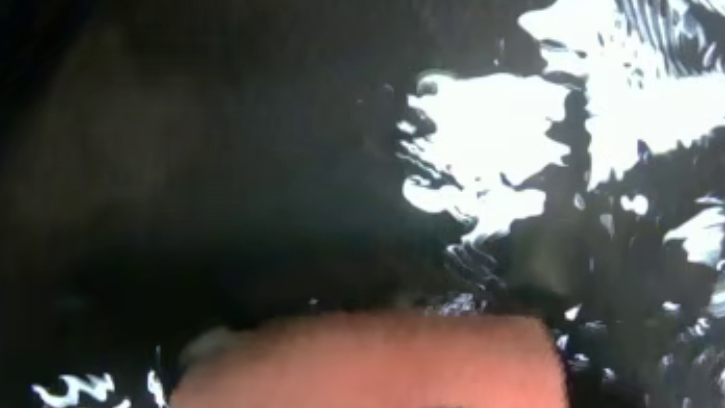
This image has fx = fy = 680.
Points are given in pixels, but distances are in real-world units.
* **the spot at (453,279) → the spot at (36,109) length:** 56 mm
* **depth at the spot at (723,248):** 94 mm
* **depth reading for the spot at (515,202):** 89 mm
